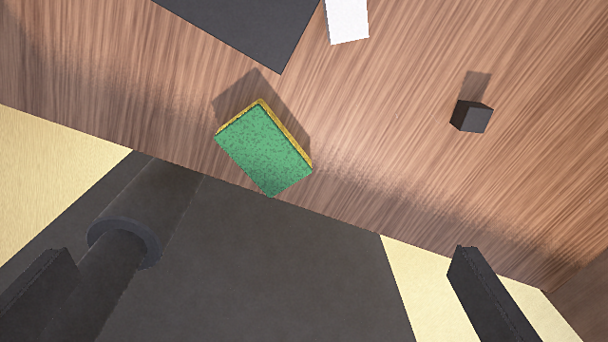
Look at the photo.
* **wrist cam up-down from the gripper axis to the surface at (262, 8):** 5.8 cm up
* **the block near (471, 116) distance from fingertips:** 27.4 cm
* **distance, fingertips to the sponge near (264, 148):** 21.9 cm
